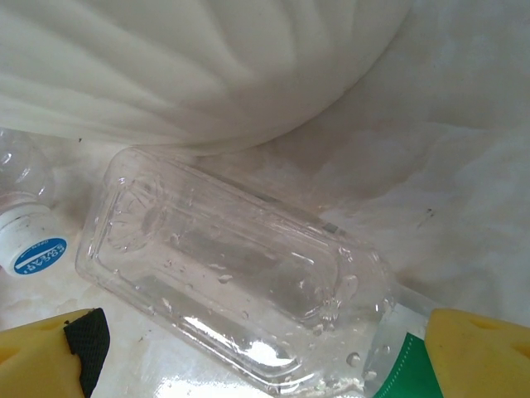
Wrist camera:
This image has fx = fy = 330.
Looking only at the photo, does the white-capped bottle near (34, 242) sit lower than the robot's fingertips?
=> no
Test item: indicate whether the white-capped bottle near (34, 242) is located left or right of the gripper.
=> left
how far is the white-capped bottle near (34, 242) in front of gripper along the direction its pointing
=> ~0.059 metres
